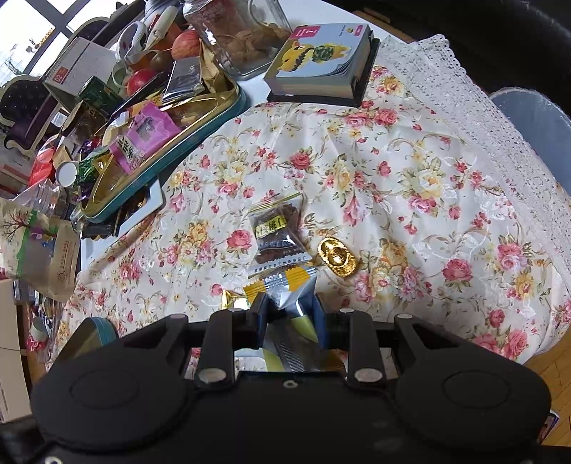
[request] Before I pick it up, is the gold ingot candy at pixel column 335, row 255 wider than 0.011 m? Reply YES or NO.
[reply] YES
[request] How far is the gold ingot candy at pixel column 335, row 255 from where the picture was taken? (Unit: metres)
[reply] About 0.22 m
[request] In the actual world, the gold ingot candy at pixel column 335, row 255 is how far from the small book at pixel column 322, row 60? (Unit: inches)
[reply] About 9 in
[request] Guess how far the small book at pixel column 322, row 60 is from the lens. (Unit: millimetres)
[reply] About 267 mm
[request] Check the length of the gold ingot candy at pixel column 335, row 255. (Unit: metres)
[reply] About 0.04 m
